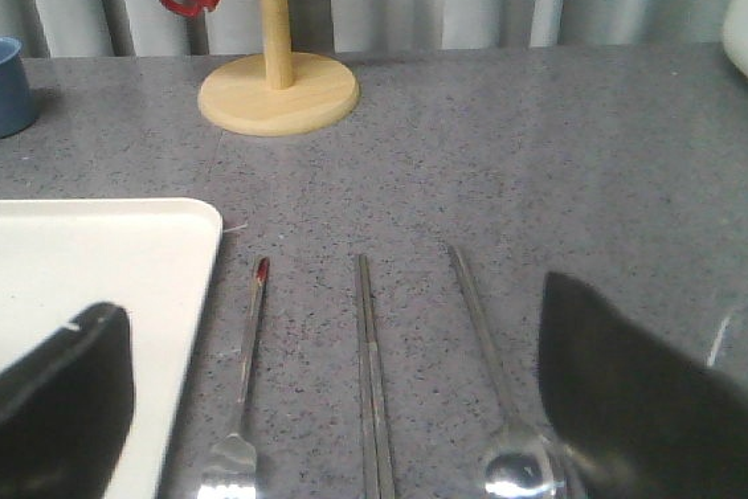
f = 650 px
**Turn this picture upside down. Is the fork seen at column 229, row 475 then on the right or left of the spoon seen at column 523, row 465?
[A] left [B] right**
B

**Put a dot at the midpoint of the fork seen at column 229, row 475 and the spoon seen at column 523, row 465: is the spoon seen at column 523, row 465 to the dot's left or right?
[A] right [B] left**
A

